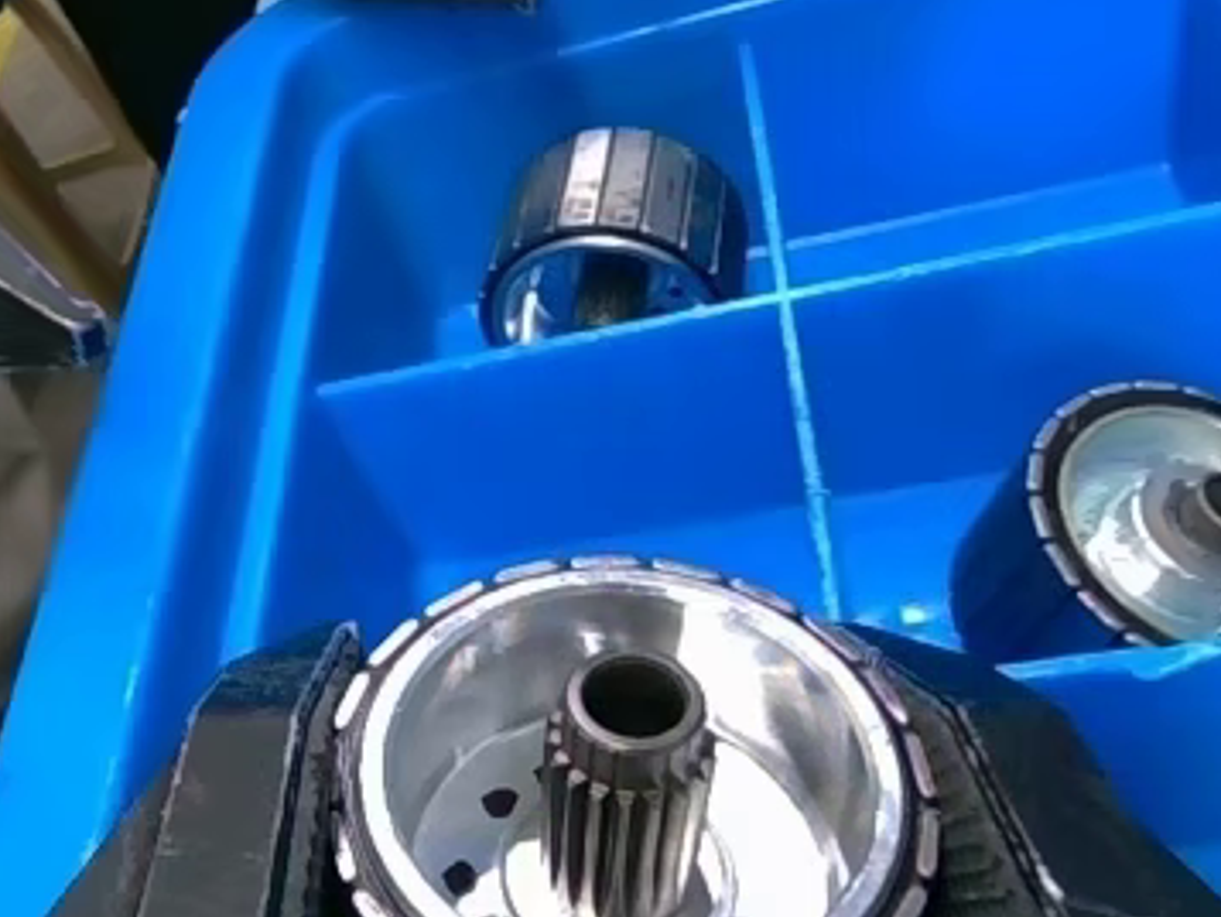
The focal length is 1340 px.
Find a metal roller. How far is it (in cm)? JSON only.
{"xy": [620, 884], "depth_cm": 7.3}
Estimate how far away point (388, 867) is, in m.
0.073
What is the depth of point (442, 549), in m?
0.169
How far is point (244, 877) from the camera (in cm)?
6.8
